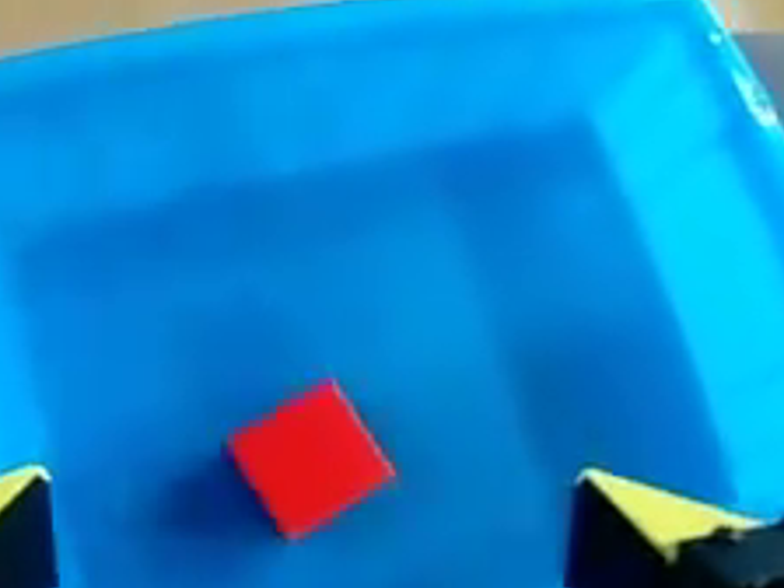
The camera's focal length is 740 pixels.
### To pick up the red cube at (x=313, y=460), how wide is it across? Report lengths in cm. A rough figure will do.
3 cm

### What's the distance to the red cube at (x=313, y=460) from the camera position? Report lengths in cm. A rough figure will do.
17 cm

